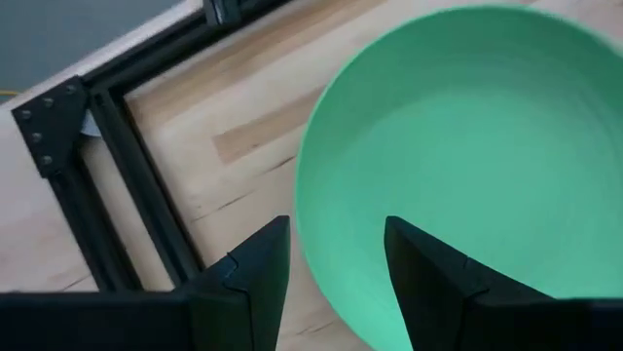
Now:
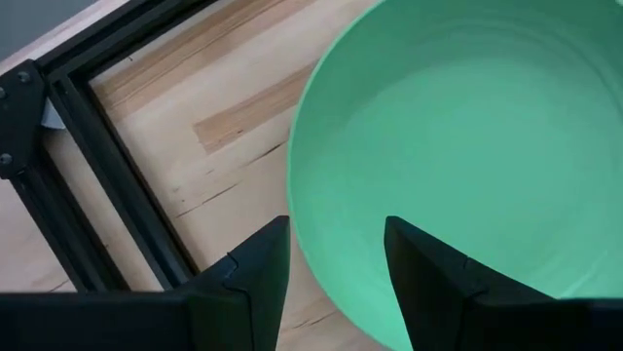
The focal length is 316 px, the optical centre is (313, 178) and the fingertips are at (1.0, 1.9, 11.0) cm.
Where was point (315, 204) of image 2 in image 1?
[320, 213]
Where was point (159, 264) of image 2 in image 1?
[174, 267]
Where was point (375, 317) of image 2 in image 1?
[374, 325]
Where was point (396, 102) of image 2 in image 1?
[400, 123]
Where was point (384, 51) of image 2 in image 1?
[389, 77]
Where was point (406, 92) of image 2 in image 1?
[410, 114]
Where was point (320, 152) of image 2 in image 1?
[327, 166]
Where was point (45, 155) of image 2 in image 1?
[79, 159]
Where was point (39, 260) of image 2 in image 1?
[63, 257]
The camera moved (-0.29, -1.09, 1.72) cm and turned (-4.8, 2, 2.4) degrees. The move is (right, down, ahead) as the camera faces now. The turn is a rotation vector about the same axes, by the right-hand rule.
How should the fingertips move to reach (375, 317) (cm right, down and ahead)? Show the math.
Match in image 1: (374, 325)
Lens distortion: small
With the camera's turn undone = (374, 325) rotated by (4.8, -2, -2.4) degrees = (366, 291)
Shift in y = 291 - 317 = -26 px
Pixels from centre = 291 - 178 = 113 px
Depth = (focal length * move down - pixels from centre * move ahead) / shift = (316 * (-1.09) - 113 * 1.72) / (-26) = (-344.44 - 194.36) / (-26) = -538.8 / (-26) = 20.7 cm
Right of the camera = (x - centre x) * depth / focal length = (375 - 313) * 20.7 / 316 = 4.1 cm
Down from the camera = (y - centre y) * depth / focal length = (317 - 178) * 20.7 / 316 = 9.1 cm
Offset = (right, down, depth) - fingertips = (4.1, 9.1, 20.7) - (1.0, 1.9, 11.0) = (3.1, 7.2, 9.7) cm
Between the fingers? no
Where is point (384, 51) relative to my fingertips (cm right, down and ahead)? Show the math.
Match in image 1: (389, 77)
Lens distortion: small
With the camera's turn undone = (389, 77) rotated by (4.8, -2, -2.4) degrees = (375, 45)
Shift in x = 375 - 384 = -9 px, too small to triangulate
Depth by eye: about 20.5 cm
Right of the camera = (x - centre x) * depth / focal length = (384 - 313) * 20.5 / 316 = 4.6 cm
Down from the camera = (y - centre y) * depth / focal length = (51 - 178) * 20.5 / 316 = -8.2 cm
Offset = (right, down, depth) - fingertips = (4.6, -8.2, 20.5) - (1.0, 1.9, 11.0) = (3.6, -10.1, 9.5) cm
Between the fingers? no
